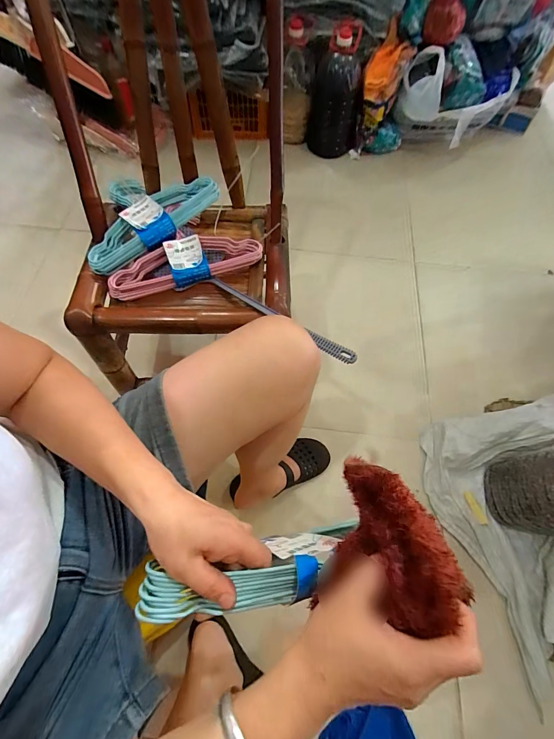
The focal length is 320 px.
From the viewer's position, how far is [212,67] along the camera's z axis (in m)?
0.543

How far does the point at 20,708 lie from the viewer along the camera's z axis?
0.290m

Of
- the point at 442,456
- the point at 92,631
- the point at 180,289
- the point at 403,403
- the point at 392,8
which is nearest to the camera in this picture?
the point at 92,631

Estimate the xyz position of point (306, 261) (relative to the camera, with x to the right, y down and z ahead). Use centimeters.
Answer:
(9.6, -35.8, 106.5)

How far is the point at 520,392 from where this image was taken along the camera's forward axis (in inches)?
36.68

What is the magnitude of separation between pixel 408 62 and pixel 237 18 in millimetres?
599

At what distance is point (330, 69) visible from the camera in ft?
3.707

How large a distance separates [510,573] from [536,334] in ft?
2.178

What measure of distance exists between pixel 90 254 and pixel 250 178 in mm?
1049

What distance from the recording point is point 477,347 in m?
0.965

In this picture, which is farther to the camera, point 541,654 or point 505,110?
point 505,110

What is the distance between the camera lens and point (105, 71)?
1.107 metres

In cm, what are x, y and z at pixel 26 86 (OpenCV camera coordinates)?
(-99.2, -112.2, 127.9)

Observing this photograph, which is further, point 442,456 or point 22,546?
point 442,456

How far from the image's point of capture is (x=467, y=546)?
0.721 metres

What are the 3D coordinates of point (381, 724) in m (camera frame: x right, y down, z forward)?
(0.183, 0.620, 0.563)

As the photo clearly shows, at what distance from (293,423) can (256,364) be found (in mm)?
121

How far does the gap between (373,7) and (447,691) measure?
6.544 ft

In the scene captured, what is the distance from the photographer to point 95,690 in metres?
0.355

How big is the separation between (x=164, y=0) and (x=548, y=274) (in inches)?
50.49

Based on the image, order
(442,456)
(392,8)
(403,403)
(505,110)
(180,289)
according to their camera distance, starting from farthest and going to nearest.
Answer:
(505,110) → (392,8) → (403,403) → (442,456) → (180,289)

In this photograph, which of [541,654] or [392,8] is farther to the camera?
[392,8]

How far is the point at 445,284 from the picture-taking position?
1.078 m
